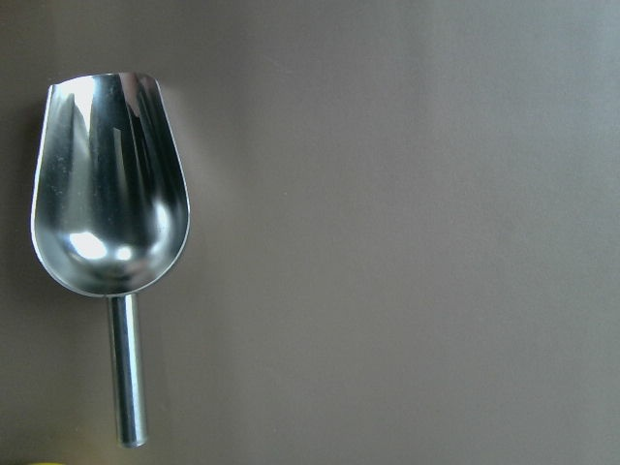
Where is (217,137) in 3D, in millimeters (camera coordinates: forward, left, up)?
(315, 66, 66)

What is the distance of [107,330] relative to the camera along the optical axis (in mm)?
327

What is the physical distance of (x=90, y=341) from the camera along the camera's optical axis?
12.91 inches

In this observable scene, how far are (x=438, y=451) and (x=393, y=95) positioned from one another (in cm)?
27.5

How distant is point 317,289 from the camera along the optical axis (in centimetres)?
33.1

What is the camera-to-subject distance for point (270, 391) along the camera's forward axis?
33.9 centimetres

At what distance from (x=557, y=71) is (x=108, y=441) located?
1.406 ft

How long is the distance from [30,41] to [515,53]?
33.6cm

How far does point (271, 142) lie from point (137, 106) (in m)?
0.09

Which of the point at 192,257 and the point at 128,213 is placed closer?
the point at 128,213

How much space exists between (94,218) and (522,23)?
324 mm

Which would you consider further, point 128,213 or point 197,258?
point 197,258

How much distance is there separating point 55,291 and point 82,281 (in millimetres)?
62

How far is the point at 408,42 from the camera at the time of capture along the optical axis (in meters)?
0.31

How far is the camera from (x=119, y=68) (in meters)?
0.31

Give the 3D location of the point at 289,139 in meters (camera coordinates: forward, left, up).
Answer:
(0.317, 0.016, 0.065)

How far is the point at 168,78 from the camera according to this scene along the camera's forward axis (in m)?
0.31

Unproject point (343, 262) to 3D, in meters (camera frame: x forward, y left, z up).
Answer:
(0.330, -0.024, -0.023)

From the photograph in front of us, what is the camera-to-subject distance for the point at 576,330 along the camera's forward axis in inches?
13.57

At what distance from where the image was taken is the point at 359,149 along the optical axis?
0.32 m
